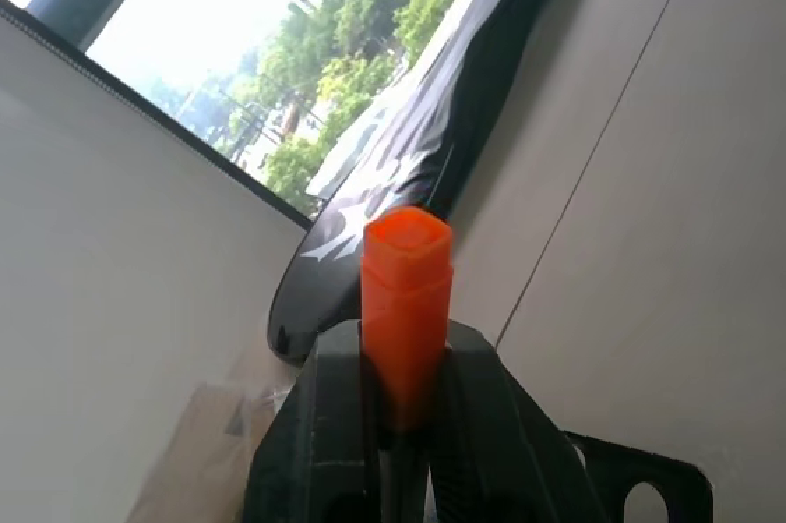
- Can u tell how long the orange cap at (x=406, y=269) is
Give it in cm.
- 3.2 cm.
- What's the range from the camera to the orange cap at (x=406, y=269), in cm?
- 6.8 cm.
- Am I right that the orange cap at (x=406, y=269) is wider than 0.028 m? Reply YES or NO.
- NO.
